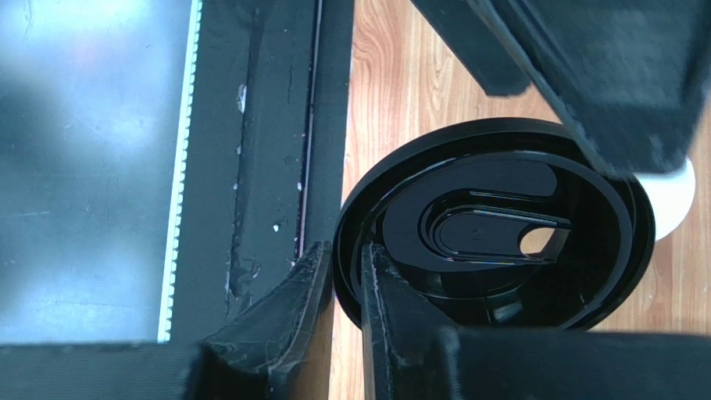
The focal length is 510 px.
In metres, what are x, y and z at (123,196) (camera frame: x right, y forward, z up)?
(-0.232, 0.496, 0.003)

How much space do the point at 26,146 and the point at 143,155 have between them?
0.142m

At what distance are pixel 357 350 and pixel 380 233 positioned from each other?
0.314m

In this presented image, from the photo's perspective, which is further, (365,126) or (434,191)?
(365,126)

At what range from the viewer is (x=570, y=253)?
161 millimetres

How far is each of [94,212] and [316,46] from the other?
0.909ft

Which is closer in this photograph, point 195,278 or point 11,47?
point 195,278

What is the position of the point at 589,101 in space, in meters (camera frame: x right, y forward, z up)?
(0.033, 0.072, 0.014)

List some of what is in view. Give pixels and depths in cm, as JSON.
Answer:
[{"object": "round black lid", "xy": [496, 227], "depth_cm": 16.2}]

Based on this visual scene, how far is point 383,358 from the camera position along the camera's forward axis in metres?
0.072

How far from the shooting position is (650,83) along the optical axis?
0.231ft

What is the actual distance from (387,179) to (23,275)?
51.6 cm

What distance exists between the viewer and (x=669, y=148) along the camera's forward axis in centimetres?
7.4

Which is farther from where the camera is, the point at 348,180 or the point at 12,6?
the point at 12,6

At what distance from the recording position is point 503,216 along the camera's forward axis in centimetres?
15.9

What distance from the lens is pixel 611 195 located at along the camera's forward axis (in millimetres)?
142

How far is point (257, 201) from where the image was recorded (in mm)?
469

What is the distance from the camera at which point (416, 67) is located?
46.0 cm
